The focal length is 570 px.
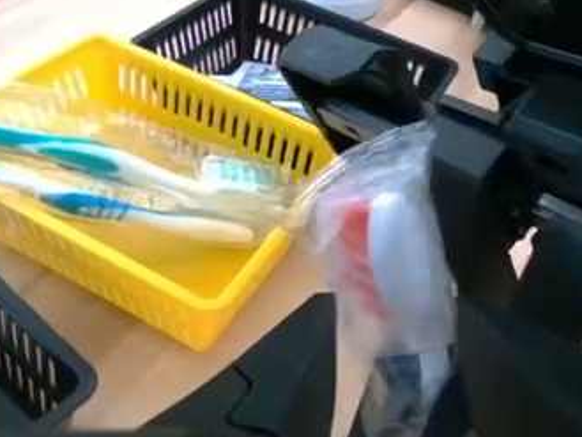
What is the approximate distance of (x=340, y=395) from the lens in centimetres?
23.8

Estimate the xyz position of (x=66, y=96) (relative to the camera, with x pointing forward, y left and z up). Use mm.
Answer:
(291, 108, 59)

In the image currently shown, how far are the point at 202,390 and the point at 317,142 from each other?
8.01 inches

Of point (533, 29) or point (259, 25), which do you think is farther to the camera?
point (259, 25)

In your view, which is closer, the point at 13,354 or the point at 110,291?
the point at 13,354

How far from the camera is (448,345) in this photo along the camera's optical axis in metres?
0.117

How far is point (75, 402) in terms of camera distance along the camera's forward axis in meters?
0.172

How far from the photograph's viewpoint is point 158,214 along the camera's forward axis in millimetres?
248

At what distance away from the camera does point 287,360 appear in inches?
3.06

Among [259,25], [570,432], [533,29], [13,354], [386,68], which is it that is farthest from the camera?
[259,25]

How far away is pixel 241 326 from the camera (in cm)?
25.6

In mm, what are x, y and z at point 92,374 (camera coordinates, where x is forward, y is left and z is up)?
(178, 59, -47)

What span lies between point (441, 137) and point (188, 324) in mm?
133

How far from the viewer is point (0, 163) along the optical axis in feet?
0.736

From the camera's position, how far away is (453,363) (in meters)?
0.117

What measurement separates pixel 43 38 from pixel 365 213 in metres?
0.352

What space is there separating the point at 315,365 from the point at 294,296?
0.192 m

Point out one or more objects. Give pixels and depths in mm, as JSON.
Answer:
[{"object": "packet", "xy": [390, 282], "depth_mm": 111}]
